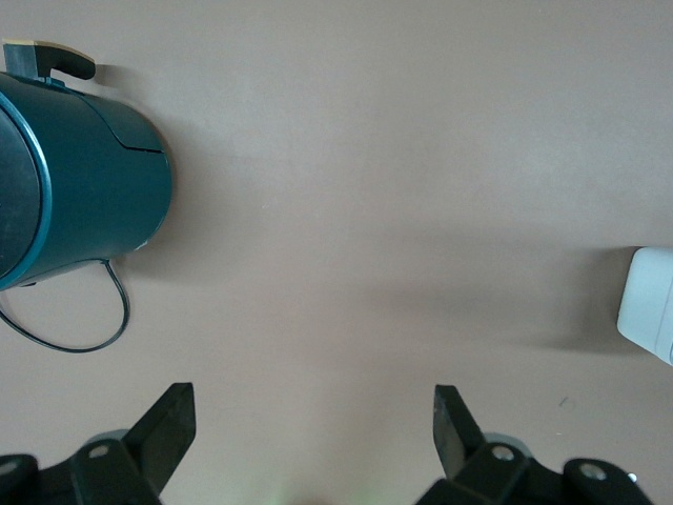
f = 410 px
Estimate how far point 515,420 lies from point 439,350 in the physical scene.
Looks like 17.8 cm.
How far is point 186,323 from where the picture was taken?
Approximately 64.7 cm.
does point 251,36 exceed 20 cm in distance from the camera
yes
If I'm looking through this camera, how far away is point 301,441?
Close to 68.1 cm.
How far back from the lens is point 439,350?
That's 64.4 cm.
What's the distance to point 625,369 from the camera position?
64.2 cm.
